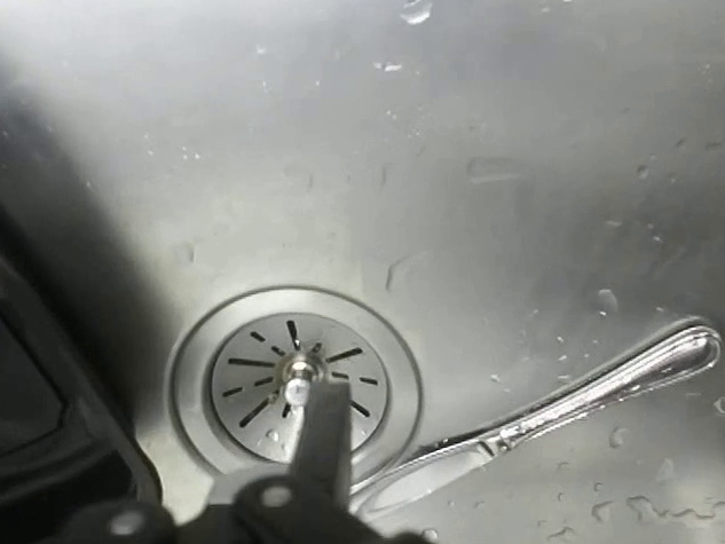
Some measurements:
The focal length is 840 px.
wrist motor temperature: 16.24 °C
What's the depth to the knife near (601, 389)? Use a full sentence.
The camera is separated from the knife near (601, 389) by 37.6 centimetres.
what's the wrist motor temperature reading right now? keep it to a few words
16.24 °C
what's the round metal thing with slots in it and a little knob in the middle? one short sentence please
it's a drain strainer.
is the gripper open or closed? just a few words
it looks closed
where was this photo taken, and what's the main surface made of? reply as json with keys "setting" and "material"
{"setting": "sink", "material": "metal"}
